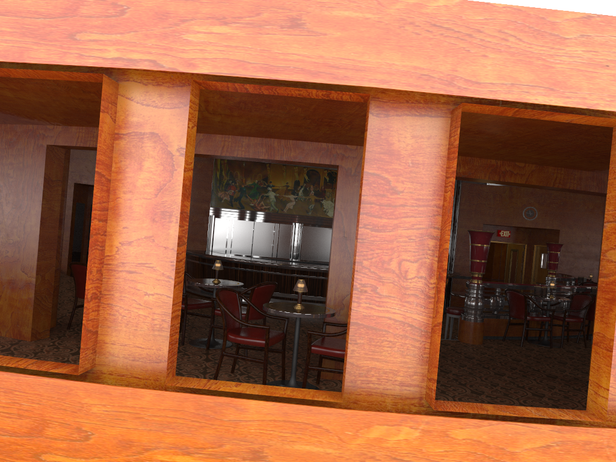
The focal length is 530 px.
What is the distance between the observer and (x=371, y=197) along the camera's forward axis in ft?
8.63

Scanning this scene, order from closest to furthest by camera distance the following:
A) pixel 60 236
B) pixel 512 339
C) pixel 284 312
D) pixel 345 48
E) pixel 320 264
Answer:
pixel 345 48 < pixel 284 312 < pixel 60 236 < pixel 512 339 < pixel 320 264

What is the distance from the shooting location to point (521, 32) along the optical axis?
243cm

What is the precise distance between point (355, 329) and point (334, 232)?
98.8 inches

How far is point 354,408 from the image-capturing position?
2.65 m

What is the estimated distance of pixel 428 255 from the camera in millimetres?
2641

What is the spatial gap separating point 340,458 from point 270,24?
1996 millimetres

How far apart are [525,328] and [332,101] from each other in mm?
5698

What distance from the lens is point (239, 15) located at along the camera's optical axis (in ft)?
7.96

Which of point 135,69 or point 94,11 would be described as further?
point 135,69

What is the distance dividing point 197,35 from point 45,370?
174 centimetres

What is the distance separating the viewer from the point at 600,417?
259cm

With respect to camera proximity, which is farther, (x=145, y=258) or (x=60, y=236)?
(x=60, y=236)

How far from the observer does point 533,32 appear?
7.97 feet

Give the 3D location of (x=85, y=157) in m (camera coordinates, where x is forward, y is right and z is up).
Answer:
(12.64, -5.28, 1.92)

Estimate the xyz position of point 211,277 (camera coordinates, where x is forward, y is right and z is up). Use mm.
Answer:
(12760, -2310, -924)

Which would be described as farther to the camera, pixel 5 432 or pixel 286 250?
pixel 286 250

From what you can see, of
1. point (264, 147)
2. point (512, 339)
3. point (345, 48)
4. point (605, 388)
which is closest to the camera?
point (345, 48)

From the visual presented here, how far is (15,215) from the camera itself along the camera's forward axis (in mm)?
5626

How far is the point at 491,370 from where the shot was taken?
610cm

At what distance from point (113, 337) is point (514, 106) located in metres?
2.31

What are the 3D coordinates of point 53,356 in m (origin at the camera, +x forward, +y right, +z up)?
(5.06, -2.41, -1.12)

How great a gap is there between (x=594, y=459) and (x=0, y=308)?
5.61 meters
